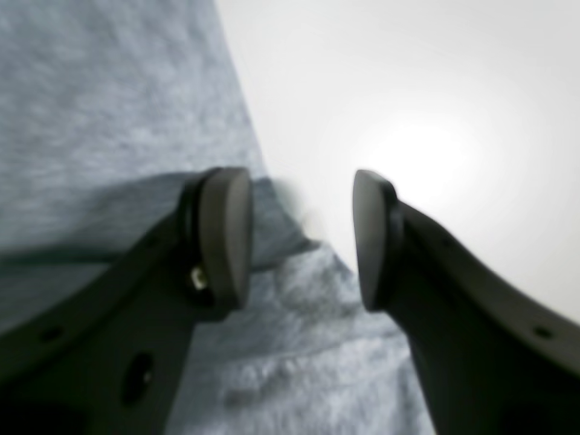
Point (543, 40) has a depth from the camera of 15.5 centimetres.
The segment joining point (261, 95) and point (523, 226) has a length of 13.9 centimetres.
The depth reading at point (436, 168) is 14.2 centimetres.
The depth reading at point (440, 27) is 13.8 centimetres.
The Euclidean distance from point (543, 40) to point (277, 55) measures 13.5 centimetres.
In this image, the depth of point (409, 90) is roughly 13.6 centimetres.
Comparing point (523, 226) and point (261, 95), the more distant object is point (523, 226).
